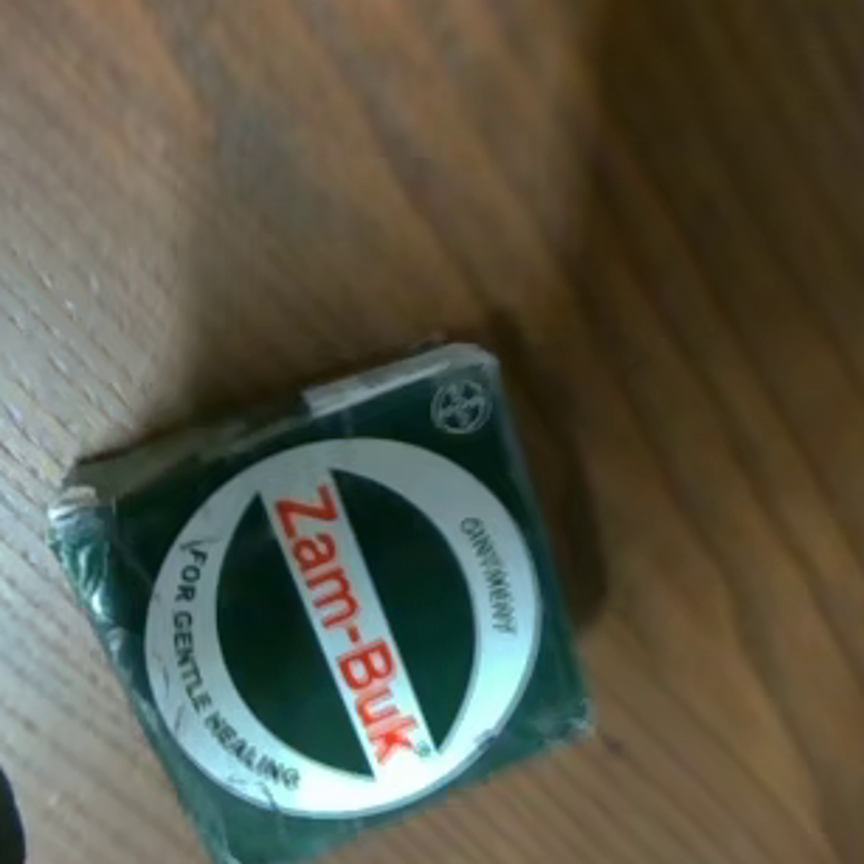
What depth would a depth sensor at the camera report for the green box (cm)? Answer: 12.0 cm
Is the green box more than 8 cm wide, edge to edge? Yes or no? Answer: no
